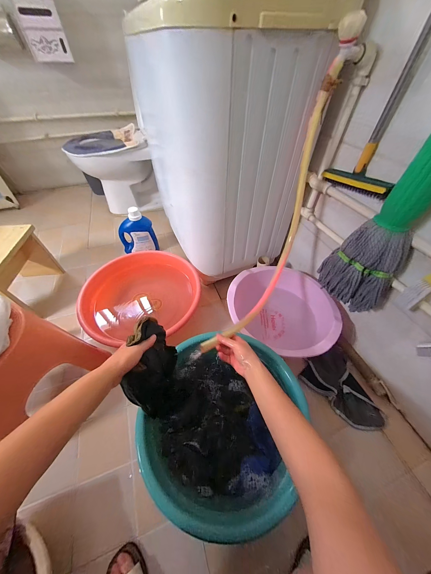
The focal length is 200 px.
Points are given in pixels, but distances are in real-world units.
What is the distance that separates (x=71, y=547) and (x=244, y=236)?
3.243 ft

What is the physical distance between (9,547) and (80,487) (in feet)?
0.512

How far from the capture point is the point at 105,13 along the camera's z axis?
1.277 meters

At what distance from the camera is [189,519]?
40.8 centimetres

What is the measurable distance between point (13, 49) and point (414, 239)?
7.184 feet

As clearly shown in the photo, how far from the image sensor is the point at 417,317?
0.540m

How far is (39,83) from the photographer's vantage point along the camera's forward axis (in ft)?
4.270

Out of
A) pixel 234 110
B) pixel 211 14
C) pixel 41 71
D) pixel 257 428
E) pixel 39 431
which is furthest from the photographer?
pixel 41 71

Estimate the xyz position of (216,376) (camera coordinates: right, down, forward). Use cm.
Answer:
(0.4, 26.4, 58.3)

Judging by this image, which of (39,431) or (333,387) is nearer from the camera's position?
(39,431)

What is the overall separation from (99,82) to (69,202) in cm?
88.4

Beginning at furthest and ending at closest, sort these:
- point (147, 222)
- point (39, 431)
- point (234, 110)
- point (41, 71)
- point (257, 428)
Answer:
1. point (41, 71)
2. point (147, 222)
3. point (257, 428)
4. point (234, 110)
5. point (39, 431)

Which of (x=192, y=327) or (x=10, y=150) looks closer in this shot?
(x=192, y=327)

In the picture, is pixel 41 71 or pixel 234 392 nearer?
pixel 234 392

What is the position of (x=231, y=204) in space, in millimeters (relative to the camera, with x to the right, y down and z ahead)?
(51, -269, 646)

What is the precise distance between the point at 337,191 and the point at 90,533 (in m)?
1.169

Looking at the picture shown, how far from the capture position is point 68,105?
143.2 centimetres

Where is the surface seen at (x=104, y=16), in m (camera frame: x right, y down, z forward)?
(-0.719, -1.749, 1.279)

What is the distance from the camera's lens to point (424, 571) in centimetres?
46.6

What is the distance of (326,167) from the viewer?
25.41 inches

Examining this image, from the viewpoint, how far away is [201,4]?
359mm

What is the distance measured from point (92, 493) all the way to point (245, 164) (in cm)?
99.9

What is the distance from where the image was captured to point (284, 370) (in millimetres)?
566
